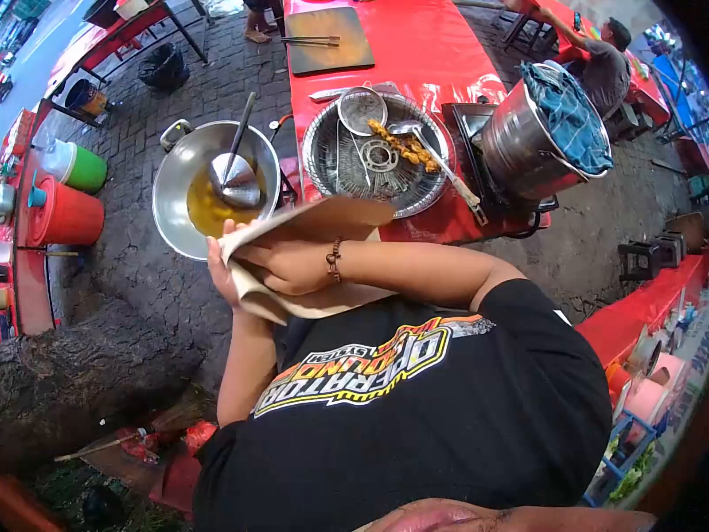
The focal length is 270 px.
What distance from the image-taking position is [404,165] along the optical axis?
672mm

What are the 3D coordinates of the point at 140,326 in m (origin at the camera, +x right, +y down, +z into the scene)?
(-1.295, 0.383, 1.253)

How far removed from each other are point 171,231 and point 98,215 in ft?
5.089

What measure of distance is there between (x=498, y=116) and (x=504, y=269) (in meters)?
0.382

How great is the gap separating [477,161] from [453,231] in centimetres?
20.1

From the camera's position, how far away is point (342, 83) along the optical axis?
71.9cm

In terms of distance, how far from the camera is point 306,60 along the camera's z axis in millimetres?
692

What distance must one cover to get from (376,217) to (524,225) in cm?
52.2

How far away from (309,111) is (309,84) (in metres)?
0.109

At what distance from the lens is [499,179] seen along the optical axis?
560mm

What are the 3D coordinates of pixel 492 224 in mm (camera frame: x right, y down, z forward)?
(393, -114, 692)

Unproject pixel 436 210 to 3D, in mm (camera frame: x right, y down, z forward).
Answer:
(225, -148, 708)

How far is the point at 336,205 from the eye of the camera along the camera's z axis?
44.2 centimetres

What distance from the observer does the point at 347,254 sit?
0.367 m

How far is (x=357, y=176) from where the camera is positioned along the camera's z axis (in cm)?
69.1

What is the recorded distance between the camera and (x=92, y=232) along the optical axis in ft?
4.338

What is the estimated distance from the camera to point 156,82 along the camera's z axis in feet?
3.953

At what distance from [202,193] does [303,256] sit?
67.1 centimetres
